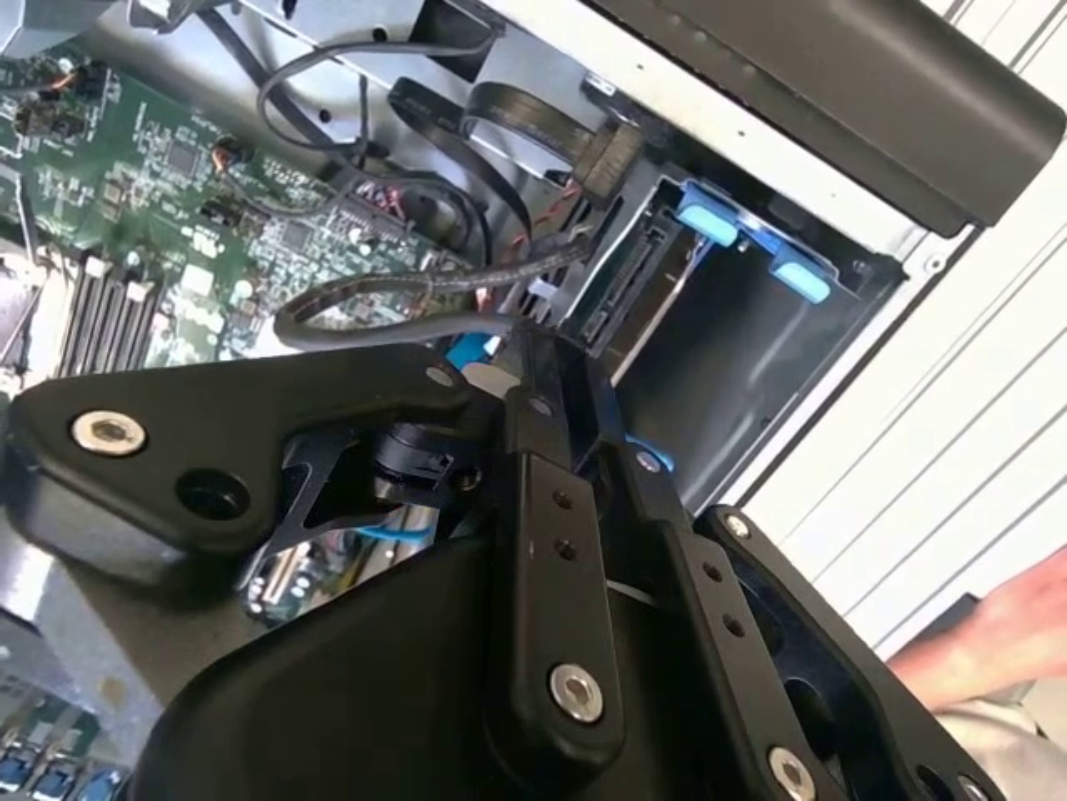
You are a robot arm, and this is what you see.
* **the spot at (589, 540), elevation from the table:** 25.5 centimetres
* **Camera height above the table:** 32.6 centimetres
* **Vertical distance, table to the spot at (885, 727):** 27.1 centimetres
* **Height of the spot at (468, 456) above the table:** 23.1 centimetres
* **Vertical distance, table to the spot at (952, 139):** 16.0 centimetres
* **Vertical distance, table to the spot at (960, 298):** 0.0 centimetres
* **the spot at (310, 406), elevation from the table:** 24.7 centimetres
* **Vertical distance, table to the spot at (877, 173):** 16.0 centimetres
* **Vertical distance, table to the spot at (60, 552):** 27.5 centimetres
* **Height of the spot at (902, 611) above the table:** 0.0 centimetres
